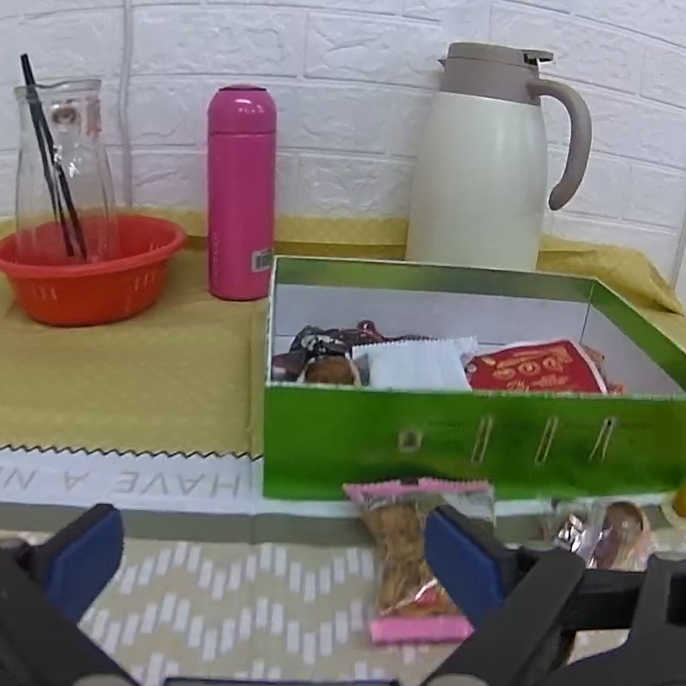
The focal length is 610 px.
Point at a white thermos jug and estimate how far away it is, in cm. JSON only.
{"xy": [482, 160], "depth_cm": 49.1}
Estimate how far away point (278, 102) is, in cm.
57.7
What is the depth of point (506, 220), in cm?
50.7
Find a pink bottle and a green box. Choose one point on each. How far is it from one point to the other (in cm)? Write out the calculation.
Pink bottle: pixel (244, 116), depth ≈ 50.1 cm
Green box: pixel (653, 438), depth ≈ 29.8 cm
Offset in the image plane ≈ 35.9 cm
Depth offset = 50.1 − 29.8 = 20.3 cm
Distance = √(offset in the image plane² + depth offset²) = √(35.9² + 20.3²) = 41.2 cm
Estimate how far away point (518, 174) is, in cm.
49.1
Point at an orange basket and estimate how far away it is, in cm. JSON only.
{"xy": [104, 292], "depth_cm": 48.3}
